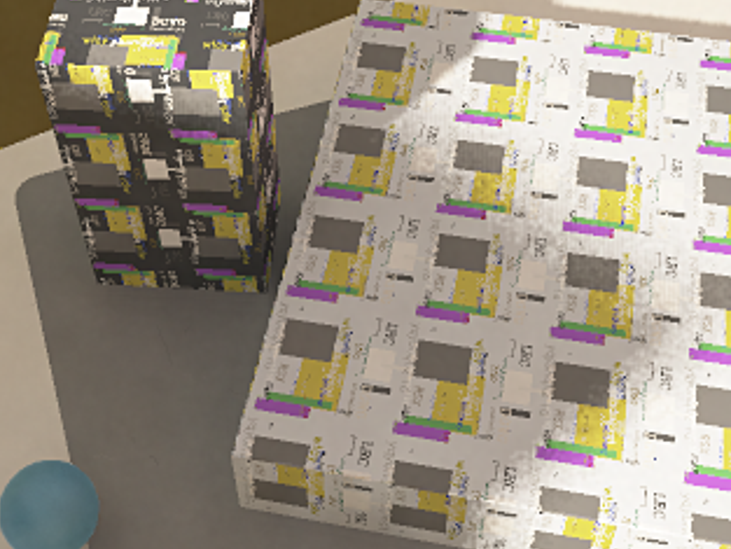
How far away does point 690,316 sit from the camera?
23.21 inches

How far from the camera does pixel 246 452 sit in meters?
0.551

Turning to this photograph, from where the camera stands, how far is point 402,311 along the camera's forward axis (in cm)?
59.2

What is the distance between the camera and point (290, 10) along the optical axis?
1.117 meters

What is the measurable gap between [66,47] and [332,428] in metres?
0.197

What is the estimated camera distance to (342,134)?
655 millimetres

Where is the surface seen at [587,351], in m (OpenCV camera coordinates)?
(0.097, 0.034, 0.579)

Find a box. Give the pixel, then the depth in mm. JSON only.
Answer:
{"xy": [524, 300], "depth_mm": 595}

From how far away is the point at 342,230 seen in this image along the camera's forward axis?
24.37 inches

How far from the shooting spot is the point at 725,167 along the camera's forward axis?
64.0 centimetres

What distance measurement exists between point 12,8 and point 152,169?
449 millimetres

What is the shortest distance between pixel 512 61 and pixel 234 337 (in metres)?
0.206

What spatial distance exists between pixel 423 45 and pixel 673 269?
0.606 ft

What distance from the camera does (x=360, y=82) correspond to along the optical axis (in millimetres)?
675

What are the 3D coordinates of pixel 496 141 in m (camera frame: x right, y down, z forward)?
(0.066, -0.067, 0.651)

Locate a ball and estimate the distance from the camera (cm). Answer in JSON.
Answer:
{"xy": [47, 510], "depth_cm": 54.6}
